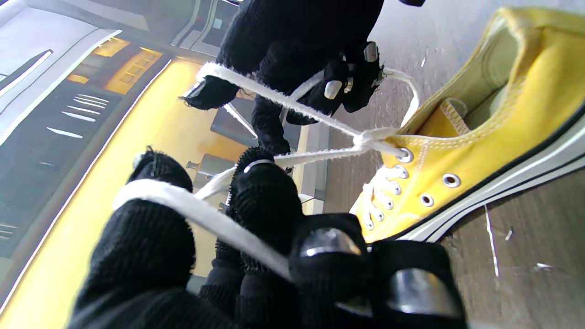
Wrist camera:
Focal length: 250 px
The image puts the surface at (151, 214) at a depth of six centimetres.
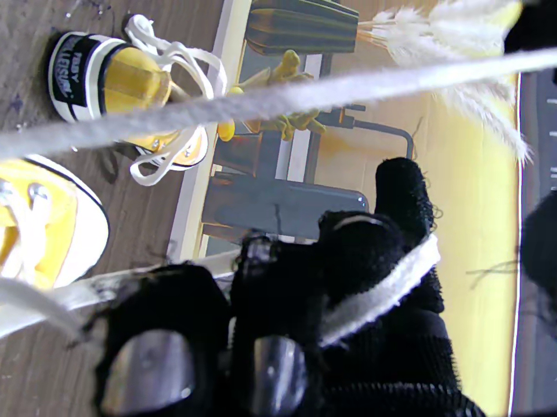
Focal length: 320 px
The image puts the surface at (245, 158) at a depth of fifty-two centimetres.
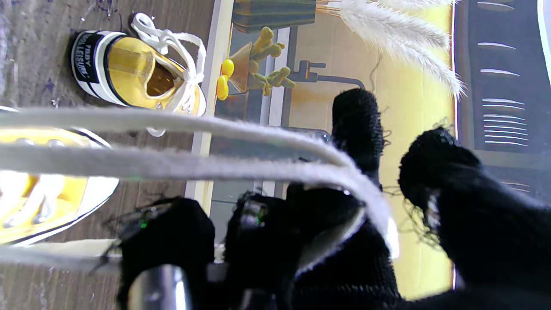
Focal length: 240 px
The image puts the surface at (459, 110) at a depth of forty-eight centimetres.
